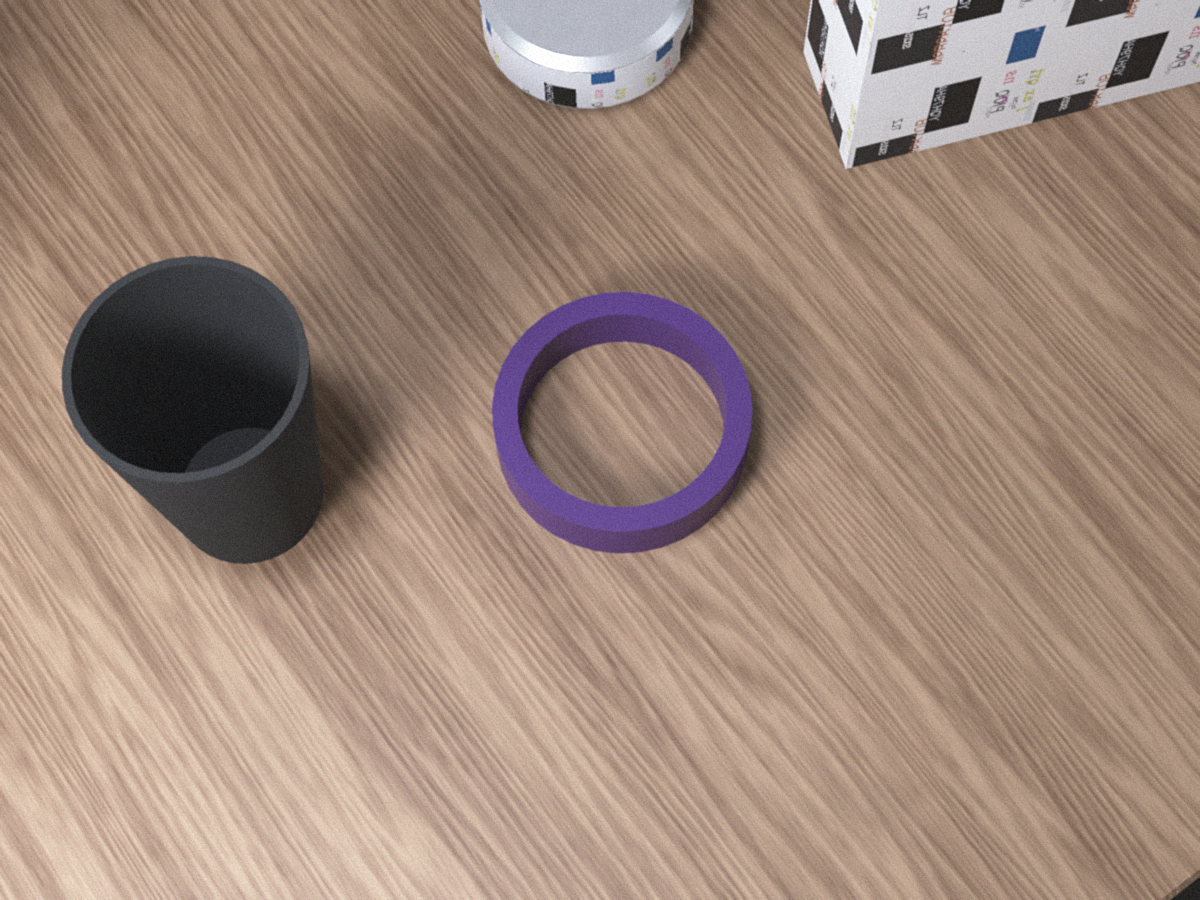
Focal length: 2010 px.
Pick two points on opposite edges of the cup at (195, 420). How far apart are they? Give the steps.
True size ~ 7.6 cm
Opposite edges: (134, 488), (296, 312)
Size in the image = sqrt((296 - 134)**2 + (488 - 312)**2) = 239 px
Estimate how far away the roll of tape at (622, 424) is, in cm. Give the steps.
True size ~ 9.7 cm
Opposite edges: (622, 292), (622, 552)
Size in the image = 552 - 292 = 260 px
Depth = focal length * true size / size in the image = 2010 * 9.7 / 260 = 75.0 cm
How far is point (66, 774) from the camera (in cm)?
70.8
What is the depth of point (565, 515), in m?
0.716
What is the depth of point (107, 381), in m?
0.669
